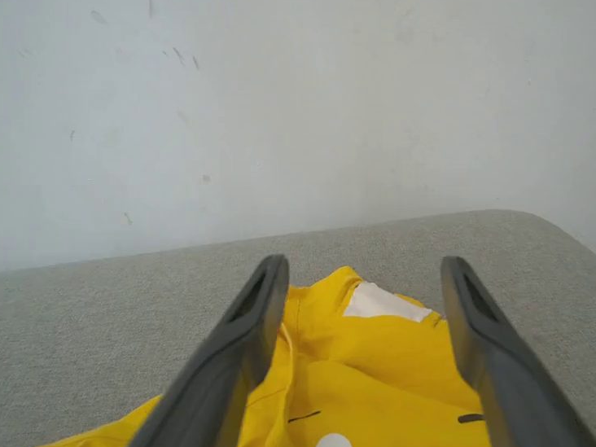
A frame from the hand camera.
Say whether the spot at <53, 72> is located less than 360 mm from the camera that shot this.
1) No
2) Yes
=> 1
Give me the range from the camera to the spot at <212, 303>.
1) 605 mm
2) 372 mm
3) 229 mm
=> 2
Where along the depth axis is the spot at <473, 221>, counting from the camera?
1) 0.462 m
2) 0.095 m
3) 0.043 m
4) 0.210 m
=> 1
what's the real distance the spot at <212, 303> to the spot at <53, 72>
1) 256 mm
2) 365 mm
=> 2
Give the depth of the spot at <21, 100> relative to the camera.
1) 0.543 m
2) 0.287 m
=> 1
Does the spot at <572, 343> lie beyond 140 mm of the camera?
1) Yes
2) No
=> 1
